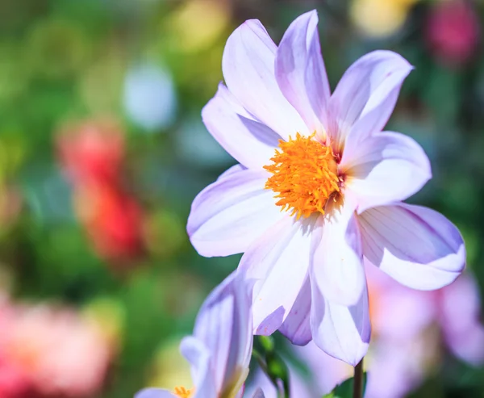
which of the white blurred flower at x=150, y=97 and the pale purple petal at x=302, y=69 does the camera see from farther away The white blurred flower
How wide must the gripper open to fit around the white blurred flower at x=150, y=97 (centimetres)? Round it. Approximately 5 centimetres
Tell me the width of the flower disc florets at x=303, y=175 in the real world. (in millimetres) Approximately 20 millimetres
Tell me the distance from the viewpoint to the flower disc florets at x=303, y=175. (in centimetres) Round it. Approximately 25 centimetres
